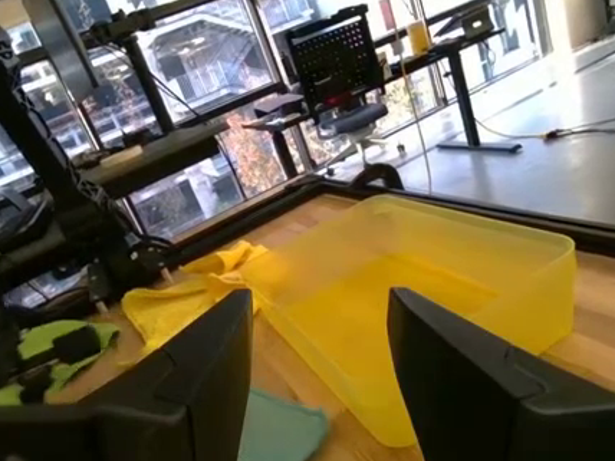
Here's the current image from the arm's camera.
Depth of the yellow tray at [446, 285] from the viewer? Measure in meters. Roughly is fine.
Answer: 0.44 meters
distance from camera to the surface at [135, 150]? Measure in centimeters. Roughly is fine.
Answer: 116 centimeters
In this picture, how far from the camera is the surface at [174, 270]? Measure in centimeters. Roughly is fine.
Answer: 73 centimeters
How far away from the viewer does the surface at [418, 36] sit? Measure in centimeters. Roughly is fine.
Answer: 249 centimeters
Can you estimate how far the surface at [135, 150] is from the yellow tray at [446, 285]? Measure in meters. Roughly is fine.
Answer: 0.95 meters
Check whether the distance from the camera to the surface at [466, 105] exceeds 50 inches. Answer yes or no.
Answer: yes
